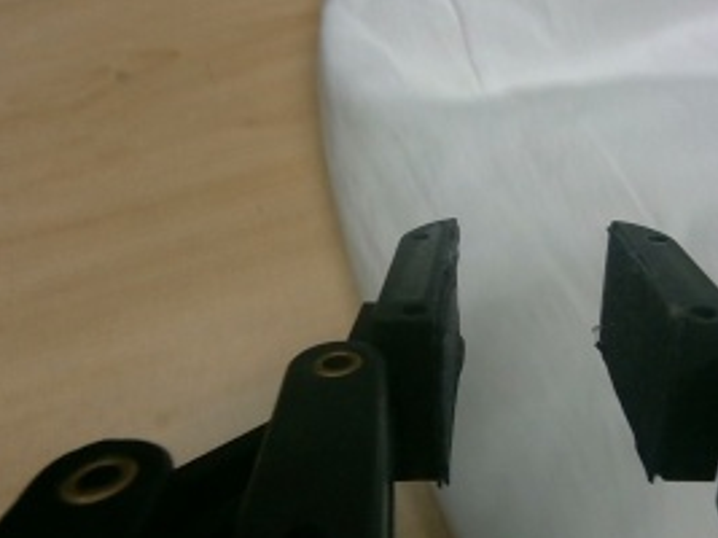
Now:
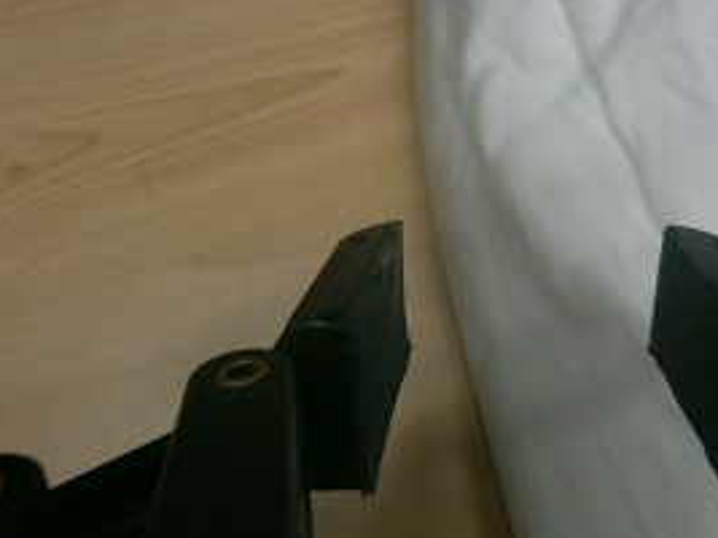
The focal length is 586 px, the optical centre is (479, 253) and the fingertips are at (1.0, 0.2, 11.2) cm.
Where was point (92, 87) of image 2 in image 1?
[172, 23]
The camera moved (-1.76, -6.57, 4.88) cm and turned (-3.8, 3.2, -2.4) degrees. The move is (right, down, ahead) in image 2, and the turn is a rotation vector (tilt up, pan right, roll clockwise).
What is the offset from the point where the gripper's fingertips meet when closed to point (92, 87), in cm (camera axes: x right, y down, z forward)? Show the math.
Same point in image 1: (172, 23)
Lens distortion: small
Corrected for the turn = (172, 23) rotated by (3.8, -3.2, 2.4) degrees = (130, -46)
Disparity in y = -46 − 87 = -133 px
Pixels from centre = -46 − 253 = -299 px
Depth = (focal length × move down − pixels from centre × move ahead) ÷ disparity = (586 × (-6.57) − (-299) × 4.88) ÷ (-133) = (-3850.02 − (-1459.12)) ÷ (-133) = -2390.9 ÷ (-133) = 18.0 cm
Right of the camera ≈ -12.0 cm
Down from the camera ≈ -5.2 cm
From the fingertips = (right, down, depth) − fingertips = (-12.0, -5.2, 18.0) − (1.0, 0.2, 11.2) = (-13.0, -5.4, 6.8) cm
Would the fingertips close on that exact spot? no
